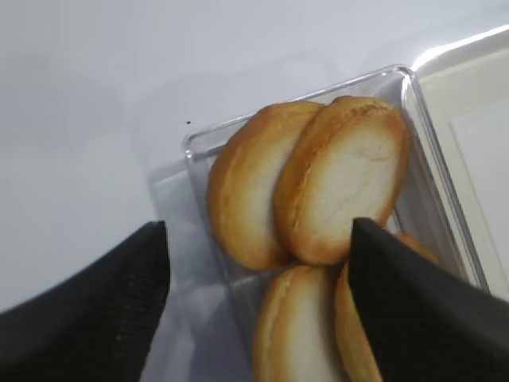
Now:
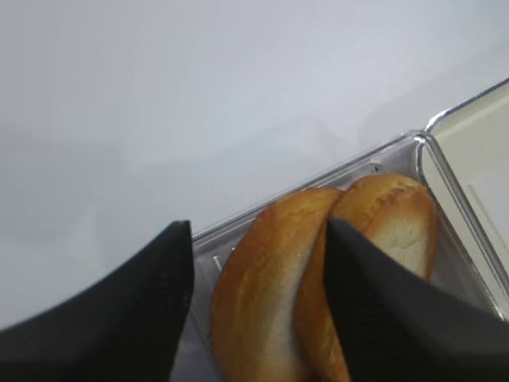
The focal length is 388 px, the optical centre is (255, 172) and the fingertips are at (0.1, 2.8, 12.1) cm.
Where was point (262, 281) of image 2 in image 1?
[250, 158]
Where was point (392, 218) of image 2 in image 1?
[362, 128]
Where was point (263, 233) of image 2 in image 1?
[256, 122]
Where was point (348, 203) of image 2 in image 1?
[329, 111]
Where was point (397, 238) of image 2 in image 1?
[365, 148]
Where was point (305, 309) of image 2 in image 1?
[282, 191]
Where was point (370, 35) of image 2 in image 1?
out of view
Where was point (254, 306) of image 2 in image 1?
[240, 177]
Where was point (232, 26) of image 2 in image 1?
out of view
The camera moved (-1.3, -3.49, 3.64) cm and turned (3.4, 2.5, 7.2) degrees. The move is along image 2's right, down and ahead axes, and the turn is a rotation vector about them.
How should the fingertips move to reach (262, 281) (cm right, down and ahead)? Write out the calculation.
In image 1: (250, 158)
Lens distortion: small
Without the rotation = (250, 158) rotated by (-3.4, -2.5, -7.2) degrees = (233, 183)
Shift in y = 183 - 281 = -98 px
Pixels from centre = 183 - 172 = 11 px
Depth = (focal length * move down - pixels from centre * move ahead) / shift = (388 * (-3.49) - 11 * 3.64) / (-98) = (-1354.12 - 40.04) / (-98) = -1394.16 / (-98) = 14.2 cm
Right of the camera = (x - centre x) * depth / focal length = (262 - 255) * 14.2 / 388 = 0.3 cm
Down from the camera = (y - centre y) * depth / focal length = (281 - 172) * 14.2 / 388 = 4.0 cm
From the fingertips = (right, down, depth) - fingertips = (0.3, 4.0, 14.2) - (0.1, 2.8, 12.1) = (0.2, 1.2, 2.1) cm
Is that point where the fingertips would close? no
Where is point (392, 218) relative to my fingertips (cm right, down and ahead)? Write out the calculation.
In image 1: (362, 128)
Lens distortion: small
Without the rotation = (362, 128) rotated by (-3.4, -2.5, -7.2) degrees = (339, 140)
Shift in y = 140 - 218 = -78 px
Pixels from centre = 140 - 172 = -32 px
Depth = (focal length * move down - pixels from centre * move ahead) / shift = (388 * (-3.49) - (-32) * 3.64) / (-78) = (-1354.12 - (-116.48)) / (-78) = -1237.64 / (-78) = 15.9 cm
Right of the camera = (x - centre x) * depth / focal length = (392 - 255) * 15.9 / 388 = 5.6 cm
Down from the camera = (y - centre y) * depth / focal length = (218 - 172) * 15.9 / 388 = 1.9 cm
From the fingertips = (right, down, depth) - fingertips = (5.6, 1.9, 15.9) - (0.1, 2.8, 12.1) = (5.5, -0.9, 3.8) cm
Is that point where the fingertips would close? no
